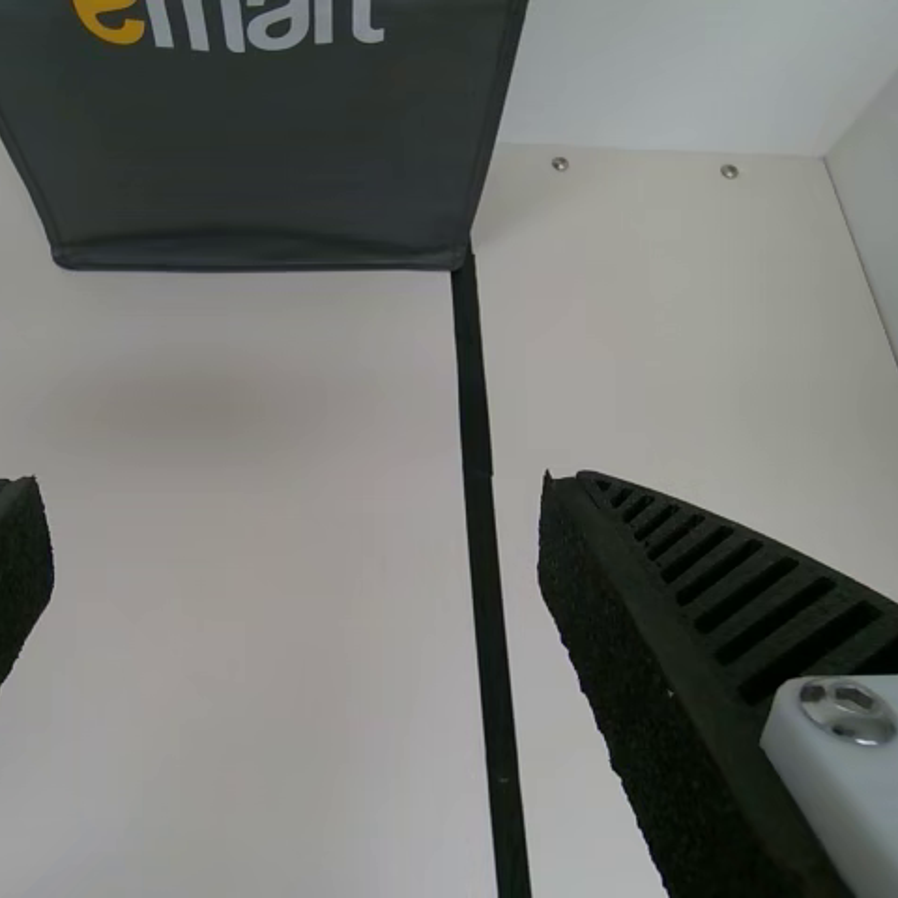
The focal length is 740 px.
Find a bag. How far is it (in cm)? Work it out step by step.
Position in the image: (186, 135)
Opposite edges: (0, 134), (494, 134)
Size in the image = 494 - 0 = 494 px
True size: about 28.9 cm
Distance from the camera = focal length * true size / size in the image = 740 * 28.9 / 494 = 43.3 cm
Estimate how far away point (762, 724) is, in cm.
6.6
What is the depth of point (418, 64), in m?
0.38
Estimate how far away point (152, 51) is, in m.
0.36
